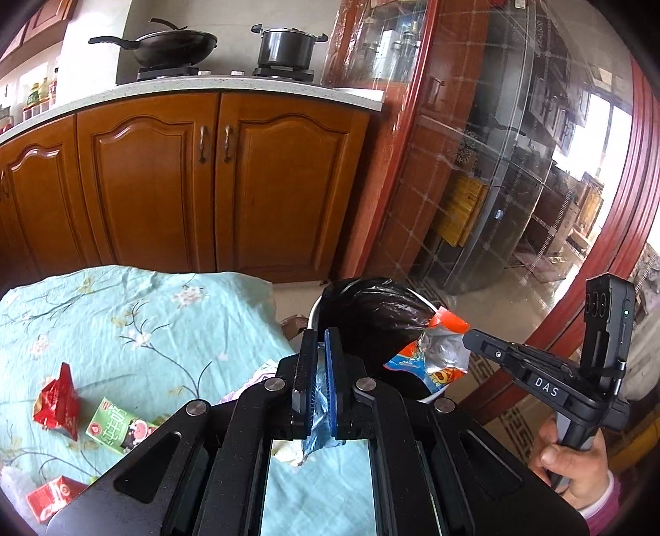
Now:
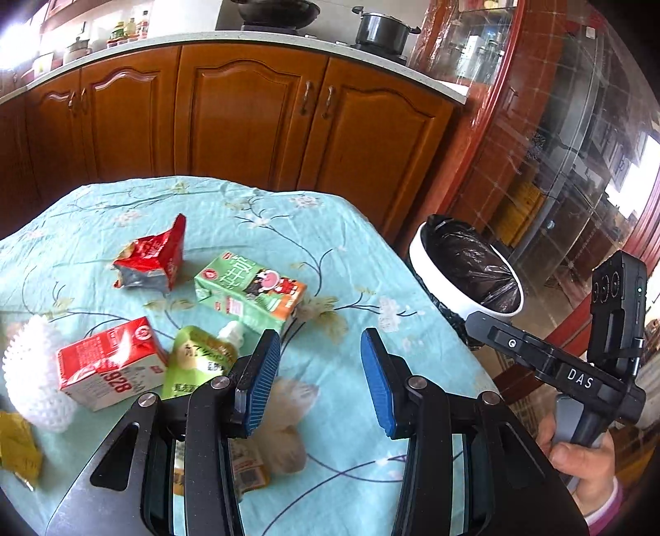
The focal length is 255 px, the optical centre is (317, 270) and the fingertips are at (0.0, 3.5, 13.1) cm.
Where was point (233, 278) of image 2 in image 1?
[112, 431]
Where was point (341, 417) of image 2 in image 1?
out of view
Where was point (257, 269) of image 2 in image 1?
[129, 419]
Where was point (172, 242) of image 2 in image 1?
[62, 397]
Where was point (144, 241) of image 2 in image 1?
[46, 392]
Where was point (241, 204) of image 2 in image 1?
[125, 317]
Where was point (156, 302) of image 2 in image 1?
[73, 444]
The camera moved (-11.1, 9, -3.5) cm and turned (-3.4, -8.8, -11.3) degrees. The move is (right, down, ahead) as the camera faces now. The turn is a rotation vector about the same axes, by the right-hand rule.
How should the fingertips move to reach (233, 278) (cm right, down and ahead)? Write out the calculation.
In image 1: (112, 431)
Lens distortion: too large to triangulate
Estimated depth: about 20.3 cm
Right of the camera: about -7.0 cm
Down from the camera: about 0.6 cm
From the fingertips = (right, down, depth) - fingertips = (-7.0, 0.6, 20.3) - (0.0, 3.5, 13.1) = (-7.0, -2.9, 7.2) cm
Would the fingertips close on that exact spot? no
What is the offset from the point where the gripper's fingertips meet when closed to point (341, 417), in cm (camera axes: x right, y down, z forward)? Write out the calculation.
In image 1: out of view, so can't triangulate
Estimated depth: about 16.8 cm
Right of the camera: about 1.8 cm
Down from the camera: about 10.9 cm
From the fingertips = (right, down, depth) - fingertips = (1.8, 10.9, 16.8) - (0.0, 3.5, 13.1) = (1.8, 7.4, 3.7) cm
Would the fingertips close on that exact spot? no
